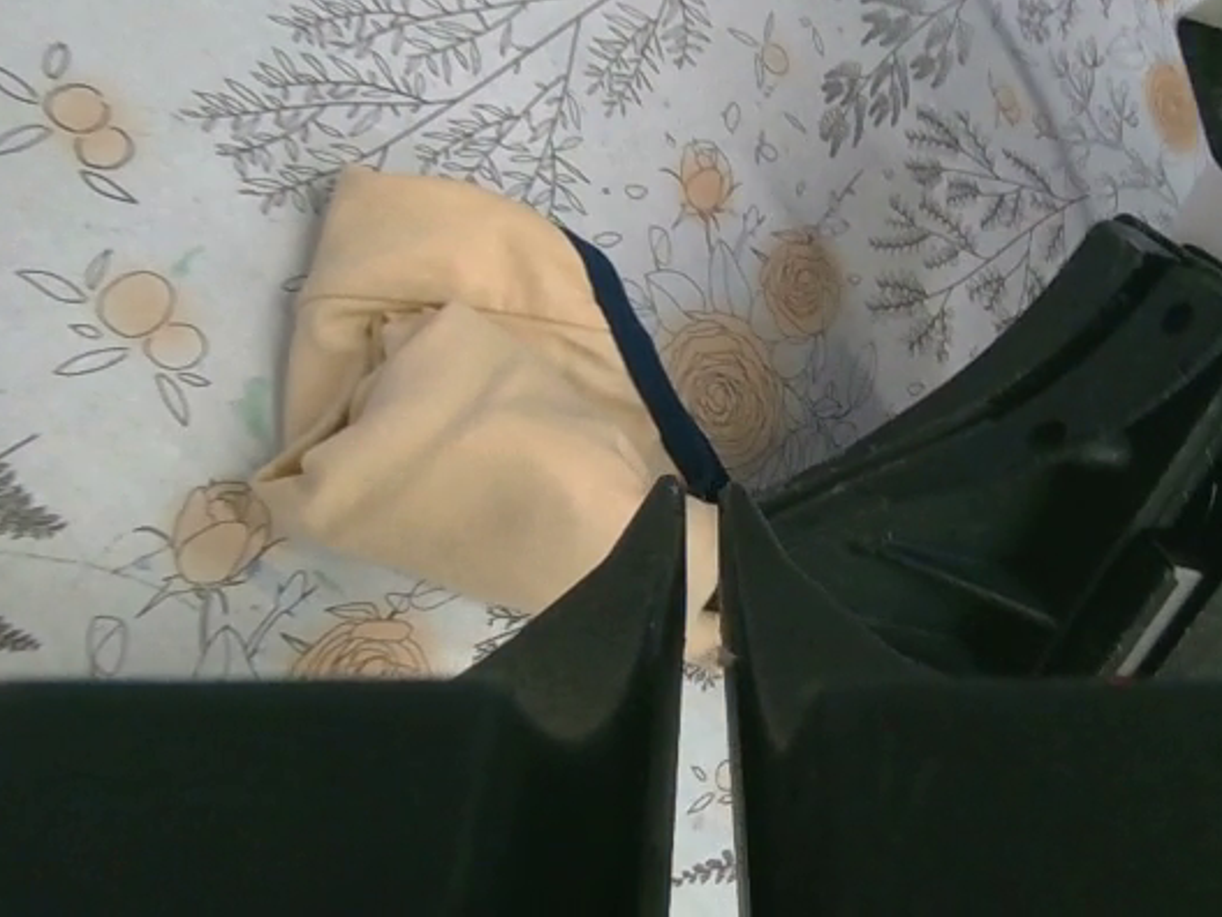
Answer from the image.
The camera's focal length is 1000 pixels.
1. I'm curious how wide the cloth at (466, 466) is. Measure in mm. Use a full sentence.
Edge to edge, the cloth at (466, 466) spans 84 mm.
2. please estimate depth for the cloth at (466, 466)
Measure in mm. Use a full sentence.
From where the picture was taken, the cloth at (466, 466) is about 175 mm away.
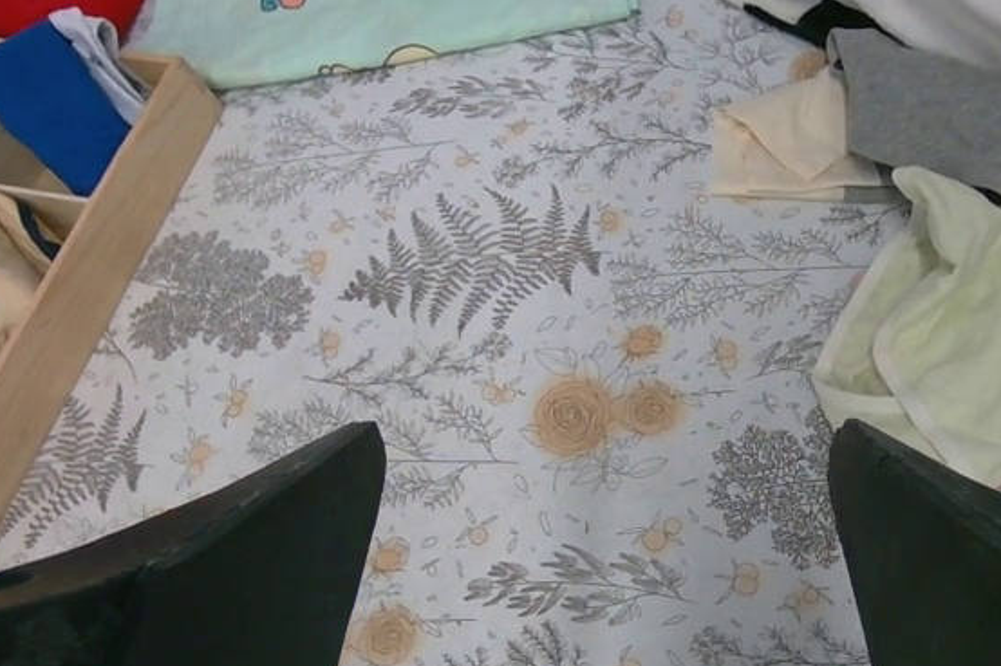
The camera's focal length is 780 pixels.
3. I'm curious how wide the blue cloth at (26, 78) is. Measure in mm. Use a full sentence.
Edge to edge, the blue cloth at (26, 78) spans 60 mm.
4. please estimate depth for the blue cloth at (26, 78)
Measure in mm. Use a full sentence.
From where the picture was taken, the blue cloth at (26, 78) is about 473 mm away.
